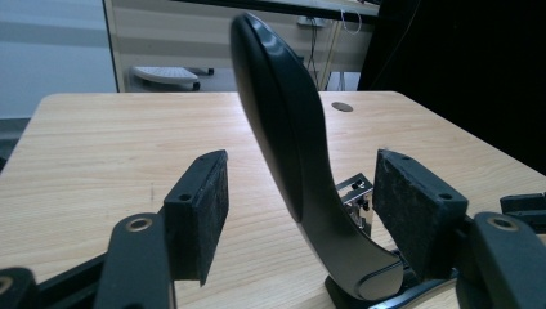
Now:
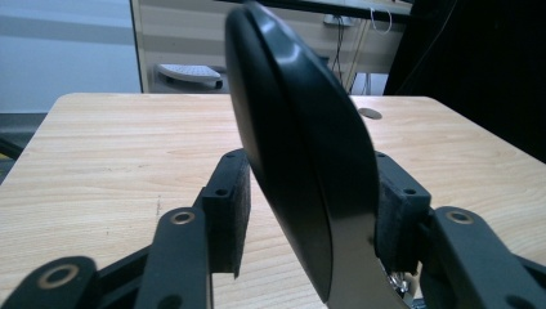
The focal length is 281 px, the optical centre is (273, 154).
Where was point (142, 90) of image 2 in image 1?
[118, 93]
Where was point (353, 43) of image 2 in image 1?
[326, 43]
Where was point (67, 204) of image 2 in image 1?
[66, 193]
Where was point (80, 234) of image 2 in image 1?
[81, 219]
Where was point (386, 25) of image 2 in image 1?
[356, 25]
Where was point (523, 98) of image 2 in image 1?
[480, 92]
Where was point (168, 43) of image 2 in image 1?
[143, 45]
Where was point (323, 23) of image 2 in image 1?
[297, 24]
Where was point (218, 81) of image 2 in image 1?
[195, 83]
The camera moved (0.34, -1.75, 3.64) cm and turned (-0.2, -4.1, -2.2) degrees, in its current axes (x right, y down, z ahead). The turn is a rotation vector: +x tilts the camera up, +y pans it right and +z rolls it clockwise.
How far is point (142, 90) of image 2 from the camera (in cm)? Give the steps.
Match in image 1: (118, 93)
Lens distortion: small
Corrected for the turn = (118, 93) rotated by (0.2, 4.1, 2.2) degrees = (146, 89)
Disparity in x = 146 - 142 = 4 px, too small to triangulate
Estimated depth ~ 140.9 cm
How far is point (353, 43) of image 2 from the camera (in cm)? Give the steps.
Match in image 1: (326, 43)
Lens distortion: small
Corrected for the turn = (326, 43) rotated by (0.2, 4.1, 2.2) degrees = (352, 43)
Disparity in x = 352 - 353 = -1 px, too small to triangulate
Estimated depth ~ 161.4 cm
